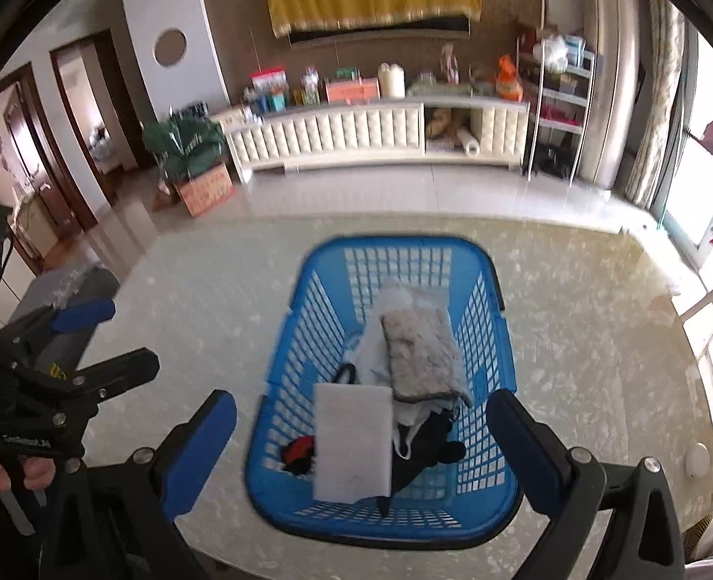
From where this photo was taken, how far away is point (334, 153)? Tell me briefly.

Depth: 1.54 m.

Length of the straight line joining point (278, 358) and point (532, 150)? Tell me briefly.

Best guess: 1.72 m.

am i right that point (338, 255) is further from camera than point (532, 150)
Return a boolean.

false

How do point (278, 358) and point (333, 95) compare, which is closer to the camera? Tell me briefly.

Point (278, 358) is in front.

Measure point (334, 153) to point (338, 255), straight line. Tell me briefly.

Somewhere around 1.45 m.

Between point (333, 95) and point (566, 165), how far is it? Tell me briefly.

I'd say 1.39 m.

